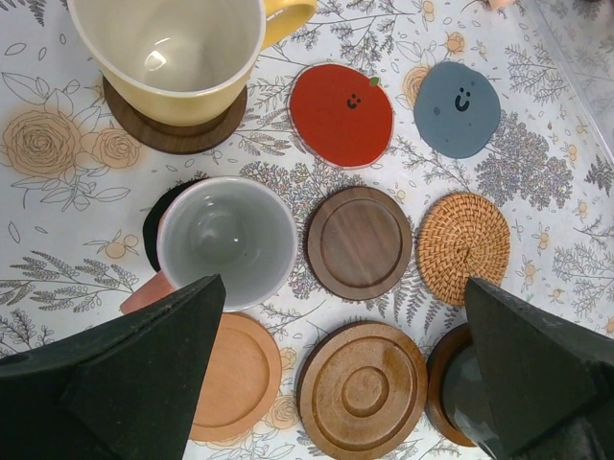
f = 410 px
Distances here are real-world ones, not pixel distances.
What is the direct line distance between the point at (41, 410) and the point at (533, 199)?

409mm

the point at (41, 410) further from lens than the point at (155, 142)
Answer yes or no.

No

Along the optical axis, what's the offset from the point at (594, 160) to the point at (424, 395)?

-65mm

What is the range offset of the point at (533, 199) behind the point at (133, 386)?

286mm

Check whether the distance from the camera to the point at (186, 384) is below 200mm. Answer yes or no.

Yes

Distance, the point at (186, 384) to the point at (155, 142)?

204mm

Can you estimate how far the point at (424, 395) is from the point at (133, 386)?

298mm

